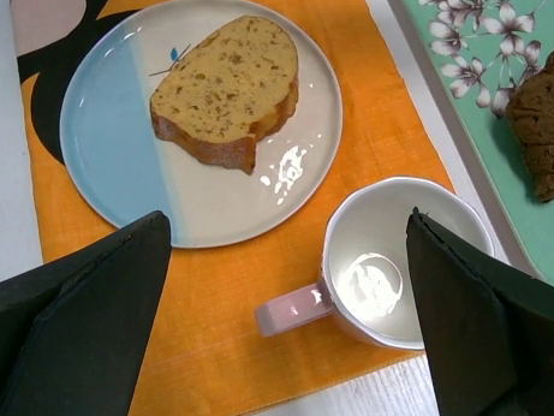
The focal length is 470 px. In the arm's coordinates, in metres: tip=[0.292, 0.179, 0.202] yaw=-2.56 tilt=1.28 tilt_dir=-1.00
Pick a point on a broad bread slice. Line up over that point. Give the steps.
Broad bread slice: pixel (228, 93)
Going straight down, the gripper lands at: (280, 298)
Error right in the image ≈ -0.042 m
Error up in the image ≈ 0.138 m
Image right, in the arm's axes = (cos(yaw), sin(yaw)) = (cos(-2.56), sin(-2.56)) = (-0.836, -0.549)
Image up, in the arm's axes = (-sin(yaw), cos(yaw)) = (0.549, -0.836)
Move = error right × image right + error up × image up = -0.042 × (-0.836, -0.549) + 0.138 × (0.549, -0.836) = (0.111, -0.092) m
Goal = tip + move = (0.292, 0.179) + (0.111, -0.092) = (0.403, 0.087) m
Distance to move = √(0.111² + (-0.092)²) = 0.144 m
Lined up to begin with (within 0.02 m)? 0.144 ≥ 0.02, so no
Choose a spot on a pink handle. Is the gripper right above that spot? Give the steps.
Pink handle: pixel (303, 305)
Going straight down, the gripper lands at: (280, 298)
Error right in the image ≈ 0.010 m
Error up in the image ≈ -0.015 m
Image right, in the arm's axes = (cos(yaw), sin(yaw)) = (cos(-2.56), sin(-2.56)) = (-0.836, -0.549)
Image up, in the arm's axes = (-sin(yaw), cos(yaw)) = (0.549, -0.836)
Move = error right × image right + error up × image up = 0.010 × (-0.836, -0.549) + (-0.015) × (0.549, -0.836) = (-0.017, 0.007) m
Goal = tip + move = (0.292, 0.179) + (-0.017, 0.007) = (0.275, 0.186) m
Distance to move = √((-0.017)² + 0.007²) = 0.018 m
Lined up (within 0.02 m)? 0.018 < 0.02, so yes
